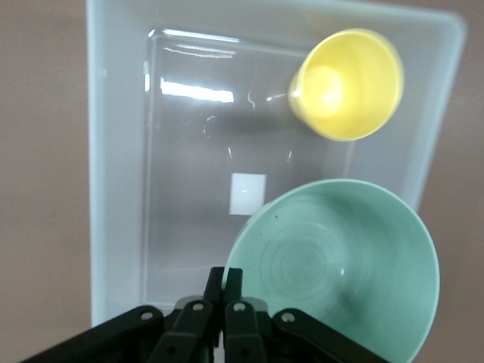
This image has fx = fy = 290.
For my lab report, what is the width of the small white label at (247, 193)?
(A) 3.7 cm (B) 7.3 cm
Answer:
A
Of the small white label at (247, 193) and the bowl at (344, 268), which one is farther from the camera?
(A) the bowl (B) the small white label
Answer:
B
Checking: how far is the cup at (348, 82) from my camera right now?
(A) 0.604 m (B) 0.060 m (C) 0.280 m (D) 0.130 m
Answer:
C
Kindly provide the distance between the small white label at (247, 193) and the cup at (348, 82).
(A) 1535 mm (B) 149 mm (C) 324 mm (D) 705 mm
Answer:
B
